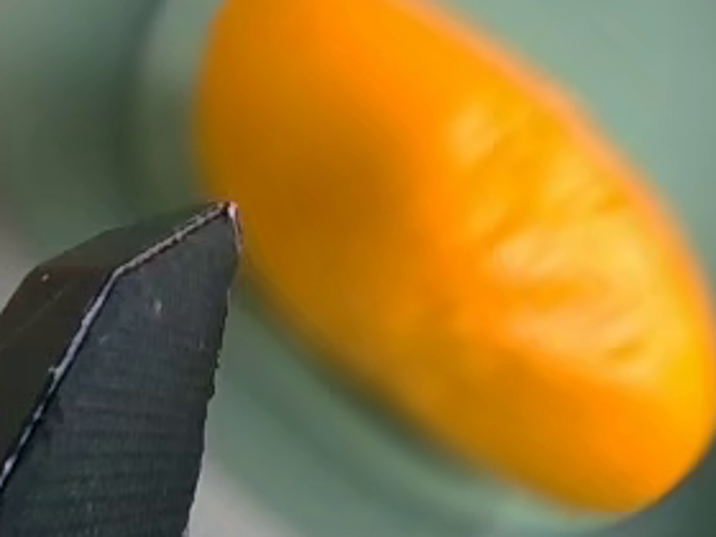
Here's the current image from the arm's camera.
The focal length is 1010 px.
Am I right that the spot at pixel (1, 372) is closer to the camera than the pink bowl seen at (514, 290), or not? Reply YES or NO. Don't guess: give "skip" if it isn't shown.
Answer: skip
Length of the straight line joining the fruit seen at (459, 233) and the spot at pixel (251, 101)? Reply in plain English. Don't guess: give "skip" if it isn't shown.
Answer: Looks like 3.6 centimeters.
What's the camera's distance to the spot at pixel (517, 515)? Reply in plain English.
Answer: The spot at pixel (517, 515) sits about 19.4 centimeters away.
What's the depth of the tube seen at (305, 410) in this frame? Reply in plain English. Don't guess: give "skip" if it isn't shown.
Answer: skip
